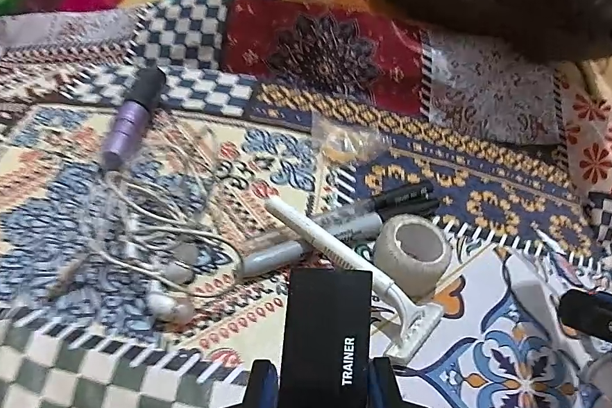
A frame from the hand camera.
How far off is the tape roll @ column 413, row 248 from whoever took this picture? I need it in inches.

8.7 in

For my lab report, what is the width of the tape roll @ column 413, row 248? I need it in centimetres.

3.9 cm

